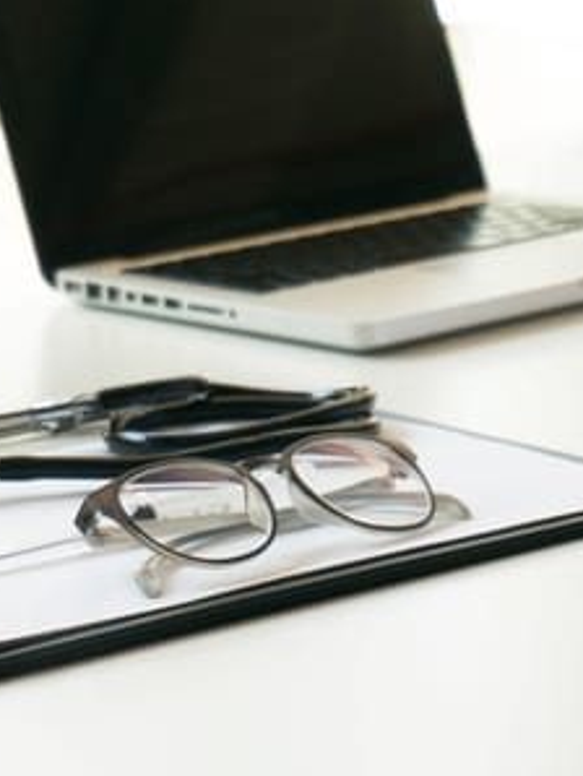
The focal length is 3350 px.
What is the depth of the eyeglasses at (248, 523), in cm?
120.2
